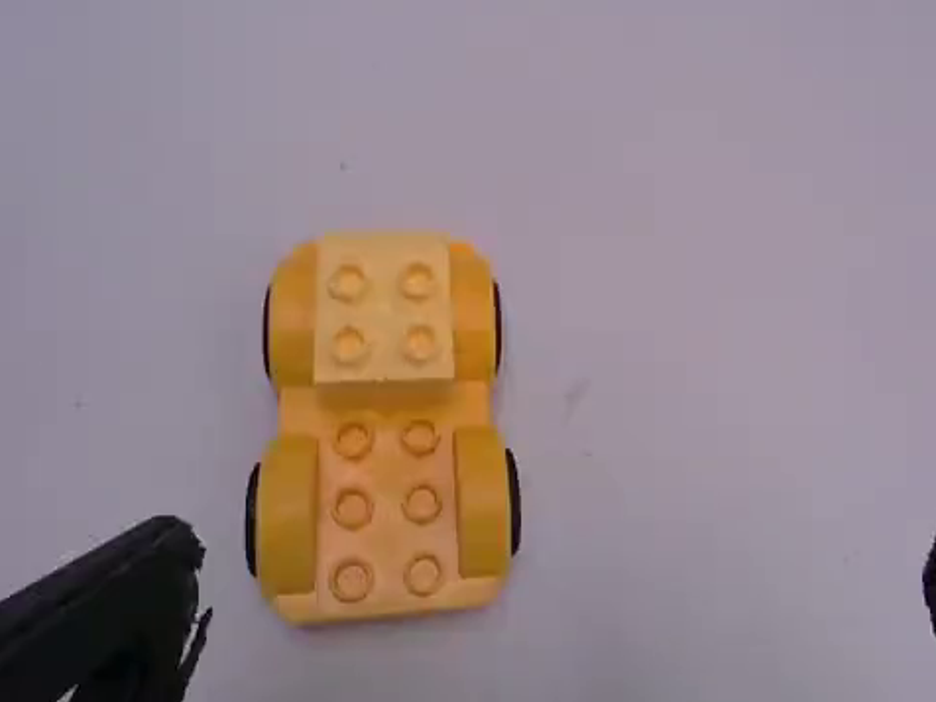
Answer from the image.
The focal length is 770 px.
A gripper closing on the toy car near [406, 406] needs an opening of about 5.2cm.
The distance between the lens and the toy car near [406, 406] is 18.9cm.
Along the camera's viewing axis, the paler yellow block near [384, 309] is 18.3cm out.
